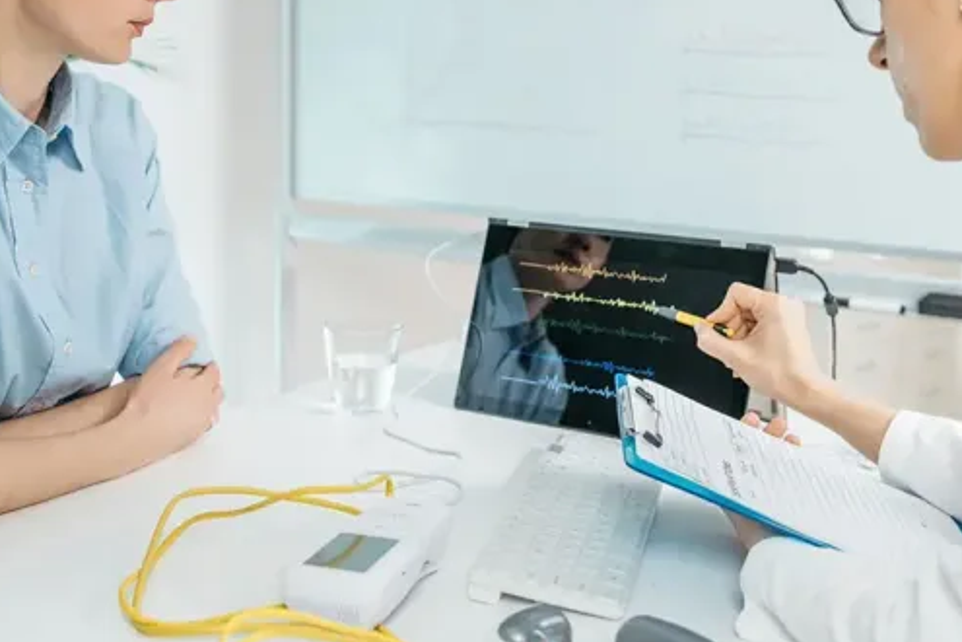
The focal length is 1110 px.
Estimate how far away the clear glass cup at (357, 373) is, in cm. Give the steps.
Opposite edges: (361, 322), (361, 414)
Actual size ≈ 11.2 cm
Apparent size = 414 − 322 = 92 px
Depth = focal length × actual size ÷ apparent size = 1110 × 11.2 ÷ 92 = 135.1 cm
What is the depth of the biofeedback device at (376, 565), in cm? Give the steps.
Opposite edges: (302, 612), (446, 506)
Actual size ≈ 13.0 cm
Apparent size = √((446 − 302)² + (612 − 506)²) = 179 px
Depth = focal length × actual size ÷ apparent size = 1110 × 13.0 ÷ 179 = 80.6 cm
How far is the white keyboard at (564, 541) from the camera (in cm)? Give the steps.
Opposite edges: (597, 441), (551, 605)
Actual size ≈ 13.8 cm
Apparent size = √((597 − 551)² + (605 − 441)²) = 170 px
Depth = focal length × actual size ÷ apparent size = 1110 × 13.8 ÷ 170 = 90.1 cm
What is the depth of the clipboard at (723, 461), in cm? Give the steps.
Opposite edges: (616, 409), (863, 514)
Actual size ≈ 21.1 cm
Apparent size = √((863 − 616)² + (514 − 409)²) = 268 px
Depth = focal length × actual size ÷ apparent size = 1110 × 21.1 ÷ 268 = 87.4 cm
